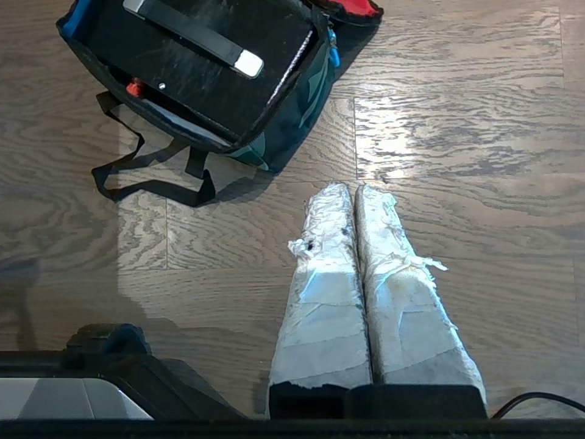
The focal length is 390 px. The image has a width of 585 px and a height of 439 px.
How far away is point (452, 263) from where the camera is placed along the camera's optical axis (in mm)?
578

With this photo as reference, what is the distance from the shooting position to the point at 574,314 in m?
0.55

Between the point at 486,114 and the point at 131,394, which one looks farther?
the point at 486,114

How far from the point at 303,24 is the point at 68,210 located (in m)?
0.47

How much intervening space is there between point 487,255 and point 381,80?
12.33 inches

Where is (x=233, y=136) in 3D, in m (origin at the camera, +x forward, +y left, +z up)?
(0.489, 0.072, 0.100)

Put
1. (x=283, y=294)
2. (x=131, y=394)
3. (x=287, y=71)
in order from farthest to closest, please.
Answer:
(x=283, y=294) → (x=287, y=71) → (x=131, y=394)

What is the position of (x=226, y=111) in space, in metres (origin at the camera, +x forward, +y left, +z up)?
(0.489, 0.080, 0.131)

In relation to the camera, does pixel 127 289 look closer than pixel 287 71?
No

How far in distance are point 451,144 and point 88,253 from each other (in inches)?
23.44

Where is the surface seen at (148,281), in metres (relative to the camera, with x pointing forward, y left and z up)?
(0.638, 0.226, -0.099)

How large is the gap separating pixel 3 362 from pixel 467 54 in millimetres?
712

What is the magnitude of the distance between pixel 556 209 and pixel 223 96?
1.645ft

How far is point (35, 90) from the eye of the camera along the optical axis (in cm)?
68.0

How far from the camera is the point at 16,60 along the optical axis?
0.69 metres

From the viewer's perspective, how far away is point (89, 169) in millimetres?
661

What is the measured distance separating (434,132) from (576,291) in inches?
12.43

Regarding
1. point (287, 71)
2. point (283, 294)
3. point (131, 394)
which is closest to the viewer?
point (131, 394)

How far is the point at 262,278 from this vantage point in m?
0.61

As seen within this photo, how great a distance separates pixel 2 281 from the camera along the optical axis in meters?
0.67

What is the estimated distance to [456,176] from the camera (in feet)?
1.92

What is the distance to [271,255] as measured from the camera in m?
0.61

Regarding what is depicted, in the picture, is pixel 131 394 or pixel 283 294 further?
pixel 283 294
